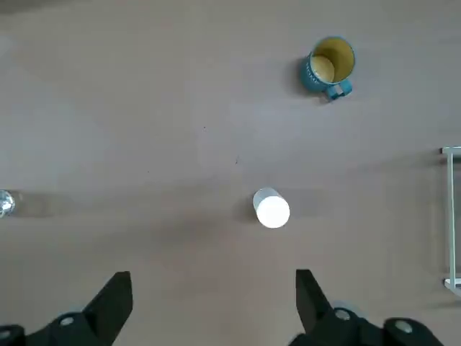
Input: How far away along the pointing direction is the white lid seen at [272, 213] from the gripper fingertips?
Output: 0.324 m in the pointing direction.
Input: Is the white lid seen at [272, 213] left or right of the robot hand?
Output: My answer: right.
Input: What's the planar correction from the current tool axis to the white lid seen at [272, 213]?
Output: Move 0.078 m right and 0.050 m down.
